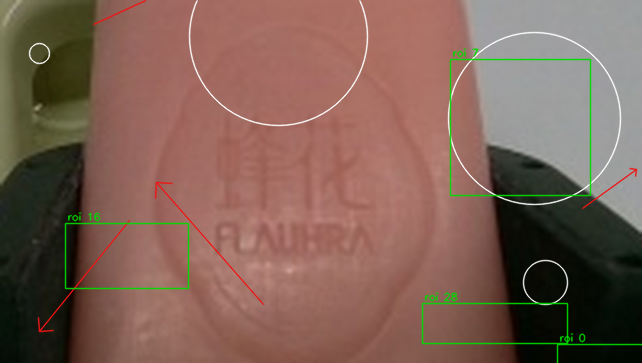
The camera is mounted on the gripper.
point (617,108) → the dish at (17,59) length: 5.3 inches.
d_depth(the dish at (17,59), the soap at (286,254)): 1.6 inches.
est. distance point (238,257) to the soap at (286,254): 0.2 inches.
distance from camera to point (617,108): 6.9 inches.
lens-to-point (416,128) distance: 3.3 inches.
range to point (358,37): 3.4 inches.
